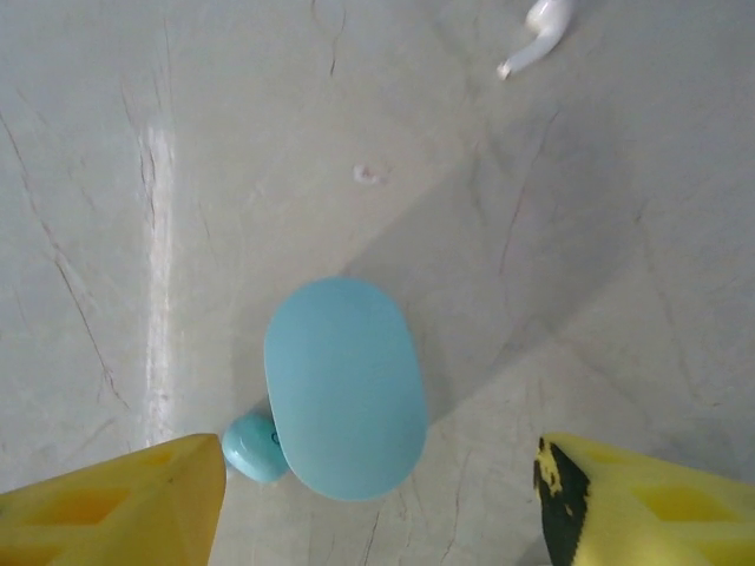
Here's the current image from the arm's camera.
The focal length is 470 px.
Q: Along the approach vector, what's the offset from the TCP to the white earbud located at <537, 30> (inches)?
A: 4.3 inches
Q: Project the fingertip-to-teal earbud located at <254, 447> vector onto the approach axis: how long is it (inches)?
A: 1.3 inches
Q: What would it take, sideways and vertically, for the arm to point at the white earbud located at <537, 30> (inches)?
A: Right 2.1 inches / up 3.2 inches
Q: If I wanted my jaws lined up with the teal earbud located at <254, 447>, how far would I slide sideways (inches)?
A: Left 1.4 inches
